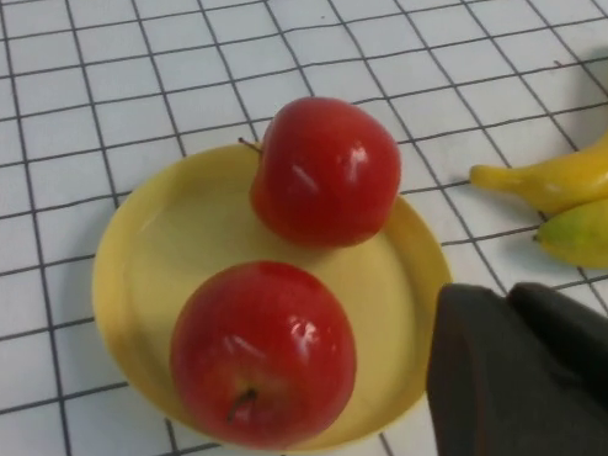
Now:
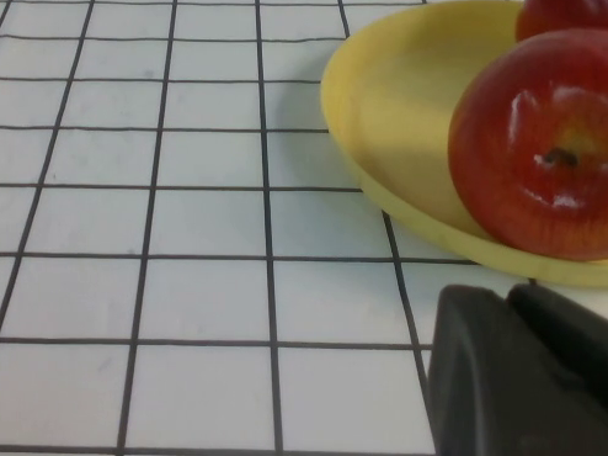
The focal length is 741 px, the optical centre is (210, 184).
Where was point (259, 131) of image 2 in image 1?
[47, 329]
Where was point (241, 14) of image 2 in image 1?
[12, 178]
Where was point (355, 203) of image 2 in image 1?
[137, 397]
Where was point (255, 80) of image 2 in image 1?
[36, 265]
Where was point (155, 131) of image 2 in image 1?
out of view
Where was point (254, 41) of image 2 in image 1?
[29, 213]
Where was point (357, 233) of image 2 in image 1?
[142, 431]
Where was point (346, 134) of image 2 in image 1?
[122, 323]
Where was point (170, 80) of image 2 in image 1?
out of view
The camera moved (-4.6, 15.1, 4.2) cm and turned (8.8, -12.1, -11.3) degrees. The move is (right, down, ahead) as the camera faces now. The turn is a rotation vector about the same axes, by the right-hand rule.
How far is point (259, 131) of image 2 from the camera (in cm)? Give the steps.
Same point in image 1: (47, 329)
Lens distortion: small
Without the rotation = (47, 329) rotated by (-8.8, 12.1, 11.3) degrees = (165, 425)
Disparity in y = 425 - 131 = 294 px
Pixels from centre = 425 - 184 = 241 px
Depth = (focal length × move down - pixels from centre × move ahead) / disparity = (741 × 15.1 - 241 × 4.2) / 294 = (11189.1 - 1012.2) / 294 = 10176.9 / 294 = 34.6 cm
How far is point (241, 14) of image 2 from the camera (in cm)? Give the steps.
Same point in image 1: (12, 178)
Lens distortion: small
Without the rotation = (12, 178) rotated by (-8.8, 12.1, 11.3) degrees = (165, 268)
Disparity in y = 268 - 14 = 254 px
Pixels from centre = 268 - 184 = 84 px
Depth = (focal length × move down - pixels from centre × move ahead) / disparity = (741 × 15.1 - 84 × 4.2) / 254 = (11189.1 - 352.8) / 254 = 10836.3 / 254 = 42.7 cm
